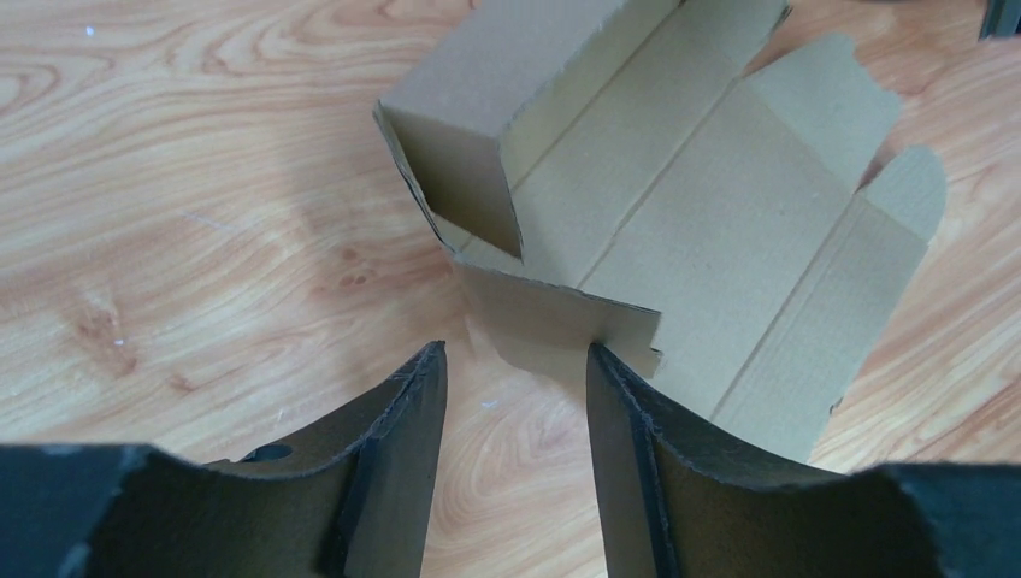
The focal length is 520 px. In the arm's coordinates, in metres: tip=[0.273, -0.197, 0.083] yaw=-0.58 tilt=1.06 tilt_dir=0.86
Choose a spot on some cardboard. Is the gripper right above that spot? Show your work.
Cardboard: at (661, 225)
Going straight down, the gripper lands at: (474, 361)
Gap right in the image ≈ 0.089 m
Gap up in the image ≈ 0.067 m
Image right, in the arm's axes = (cos(yaw), sin(yaw)) = (cos(-0.58), sin(-0.58)) = (0.836, -0.548)
Image up, in the arm's axes = (-sin(yaw), cos(yaw)) = (0.548, 0.836)
Move = gap right × image right + gap up × image up = 0.089 × (0.836, -0.548) + 0.067 × (0.548, 0.836) = (0.111, 0.007) m
Target = tip + move = (0.273, -0.197) + (0.111, 0.007) = (0.384, -0.190) m
Distance to move = √(0.111² + 0.007²) = 0.111 m
Lined up (within 0.02 m)? 0.111 ≥ 0.02, so no
